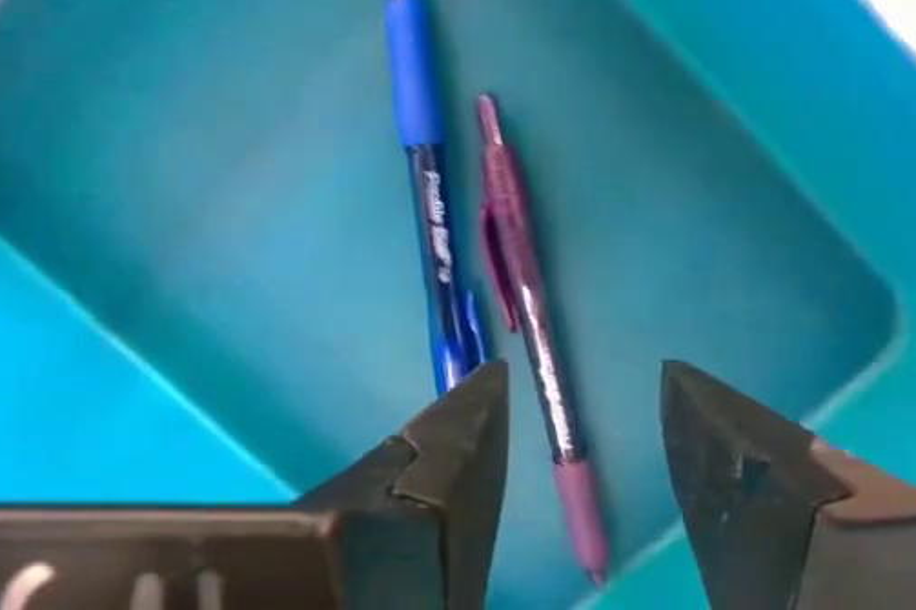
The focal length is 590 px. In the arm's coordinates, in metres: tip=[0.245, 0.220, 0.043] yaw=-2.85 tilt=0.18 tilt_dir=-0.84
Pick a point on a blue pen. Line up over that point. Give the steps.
Blue pen: at (417, 192)
Spot straight below the gripper: (594, 320)
Gap right in the picture ≈ -0.046 m
Gap up in the picture ≈ 0.036 m
Picture right, in the arm's axes = (cos(yaw), sin(yaw)) = (cos(-2.85), sin(-2.85)) = (-0.958, -0.287)
Picture up, in the arm's axes = (-sin(yaw), cos(yaw)) = (0.287, -0.958)
Move = gap right * picture right + gap up * picture up = -0.046 * (-0.958, -0.287) + 0.036 * (0.287, -0.958) = (0.054, -0.021) m
Goal = tip + move = (0.245, 0.220) + (0.054, -0.021) = (0.299, 0.199) m
Length of the move = sqrt(0.054^2 + (-0.021)^2) = 0.058 m
Lined up before moving (within 0.02 m)? 0.058 >= 0.02, so no
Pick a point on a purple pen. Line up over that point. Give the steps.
Purple pen: at (529, 326)
Spot straight below the gripper: (594, 320)
Gap right in the picture ≈ -0.018 m
Gap up in the picture ≈ -0.001 m
Picture right, in the arm's axes = (cos(yaw), sin(yaw)) = (cos(-2.85), sin(-2.85)) = (-0.958, -0.287)
Picture up, in the arm's axes = (-sin(yaw), cos(yaw)) = (0.287, -0.958)
Move = gap right * picture right + gap up * picture up = -0.018 * (-0.958, -0.287) + (-0.001) * (0.287, -0.958) = (0.017, 0.006) m
Goal = tip + move = (0.245, 0.220) + (0.017, 0.006) = (0.262, 0.226) m
Length of the move = sqrt(0.017^2 + 0.006^2) = 0.018 m
Lined up before moving (within 0.02 m)? 0.018 < 0.02, so yes
